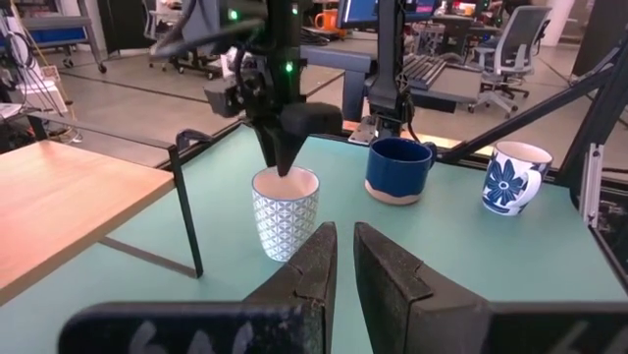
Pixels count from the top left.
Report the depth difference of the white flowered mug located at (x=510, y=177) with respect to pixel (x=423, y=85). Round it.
Approx. -49 centimetres

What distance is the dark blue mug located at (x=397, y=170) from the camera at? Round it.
Approx. 52 centimetres

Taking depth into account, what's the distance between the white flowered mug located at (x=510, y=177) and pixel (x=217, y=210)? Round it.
Approx. 47 centimetres

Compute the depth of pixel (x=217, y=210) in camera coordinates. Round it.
Approx. 51 centimetres

